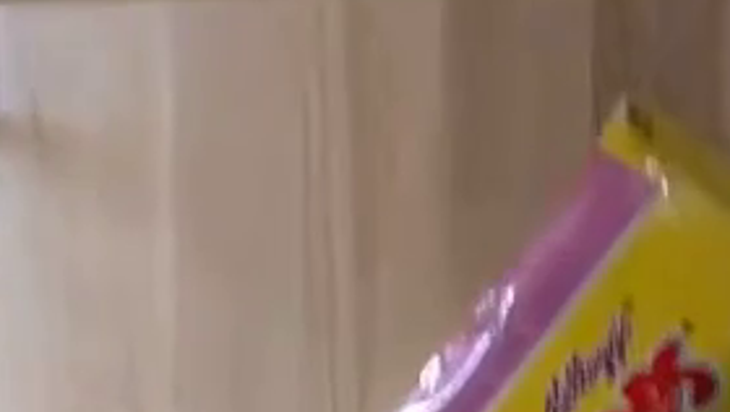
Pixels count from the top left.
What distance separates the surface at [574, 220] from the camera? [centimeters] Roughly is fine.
13 cm.
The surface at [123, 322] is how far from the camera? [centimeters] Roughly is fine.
30 cm.
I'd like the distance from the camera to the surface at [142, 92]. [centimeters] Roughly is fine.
30 cm.
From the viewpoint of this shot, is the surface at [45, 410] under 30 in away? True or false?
True.
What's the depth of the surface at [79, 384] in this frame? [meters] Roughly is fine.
0.30 m.
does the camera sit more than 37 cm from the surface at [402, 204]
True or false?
False.
